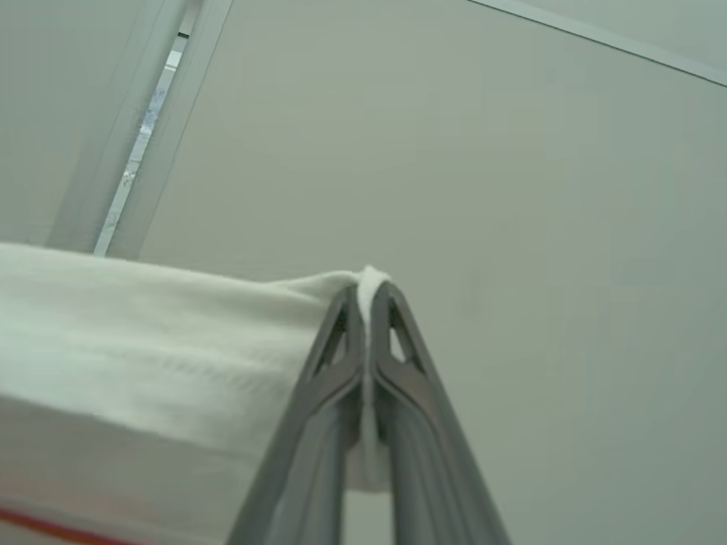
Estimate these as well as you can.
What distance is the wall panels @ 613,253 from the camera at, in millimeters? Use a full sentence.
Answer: The distance between the lens and the wall panels @ 613,253 is 542 millimeters.
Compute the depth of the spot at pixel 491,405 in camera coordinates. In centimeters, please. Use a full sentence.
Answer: From the lens, the spot at pixel 491,405 is about 51.4 centimeters away.
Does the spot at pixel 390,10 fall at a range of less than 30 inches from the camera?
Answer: Yes
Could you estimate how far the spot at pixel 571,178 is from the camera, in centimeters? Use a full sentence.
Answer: Relative to the camera, the spot at pixel 571,178 sits at a depth of 54.4 centimeters.
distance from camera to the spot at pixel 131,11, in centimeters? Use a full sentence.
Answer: The estimated depth of the spot at pixel 131,11 from the camera is 50.3 centimeters.
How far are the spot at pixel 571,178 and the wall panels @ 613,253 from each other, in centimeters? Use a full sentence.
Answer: The distance of the spot at pixel 571,178 from the wall panels @ 613,253 is about 9.2 centimeters.
